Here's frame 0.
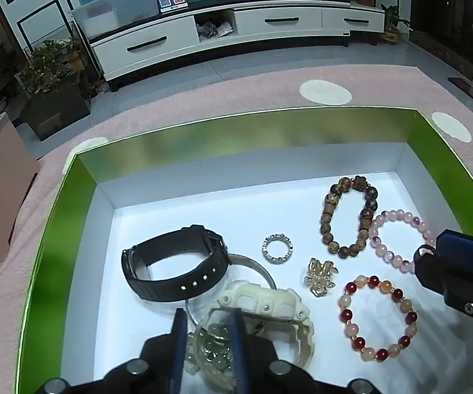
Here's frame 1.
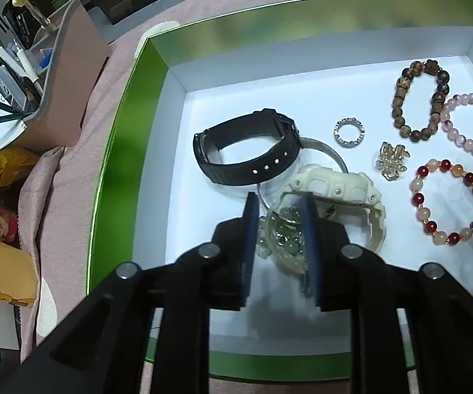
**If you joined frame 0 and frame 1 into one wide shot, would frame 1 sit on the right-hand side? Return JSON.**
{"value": "no"}

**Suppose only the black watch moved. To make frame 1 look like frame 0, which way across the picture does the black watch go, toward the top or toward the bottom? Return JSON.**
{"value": "toward the bottom"}

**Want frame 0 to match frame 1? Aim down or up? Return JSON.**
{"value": "down"}

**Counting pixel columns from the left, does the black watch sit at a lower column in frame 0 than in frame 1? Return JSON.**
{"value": "yes"}

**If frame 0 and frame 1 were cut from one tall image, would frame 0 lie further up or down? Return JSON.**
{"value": "up"}

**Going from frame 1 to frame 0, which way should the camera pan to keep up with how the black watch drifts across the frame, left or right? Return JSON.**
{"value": "left"}

